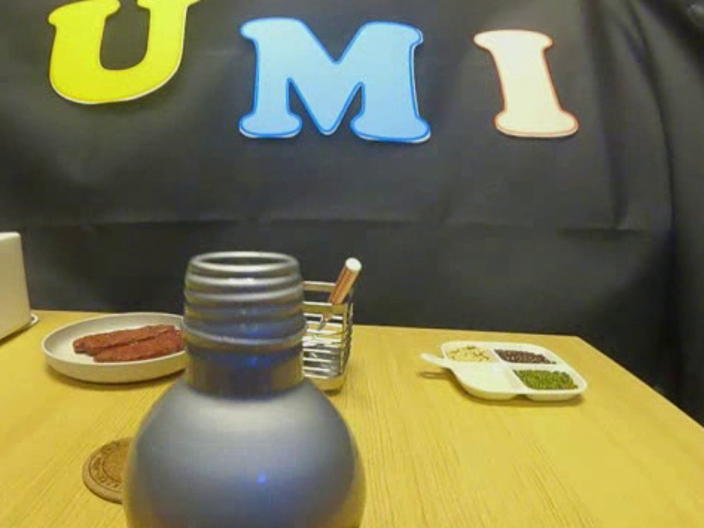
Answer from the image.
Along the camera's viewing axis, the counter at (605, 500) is 269 mm out.
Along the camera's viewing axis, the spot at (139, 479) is 92 mm out.
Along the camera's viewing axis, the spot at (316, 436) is 102 mm out.
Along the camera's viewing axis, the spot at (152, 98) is 795 mm out.
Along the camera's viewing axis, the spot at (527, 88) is 787 mm out.
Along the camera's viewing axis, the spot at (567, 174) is 783 mm out.
